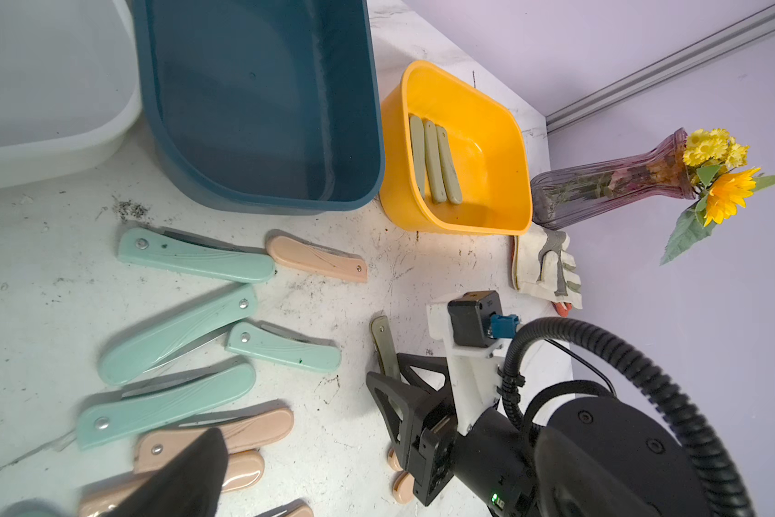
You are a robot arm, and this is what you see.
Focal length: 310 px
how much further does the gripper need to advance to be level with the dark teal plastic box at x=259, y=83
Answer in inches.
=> 9.5 in.
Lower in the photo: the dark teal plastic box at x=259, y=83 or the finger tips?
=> The finger tips.
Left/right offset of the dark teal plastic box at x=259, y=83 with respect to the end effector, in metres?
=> 0.108 m to the left.
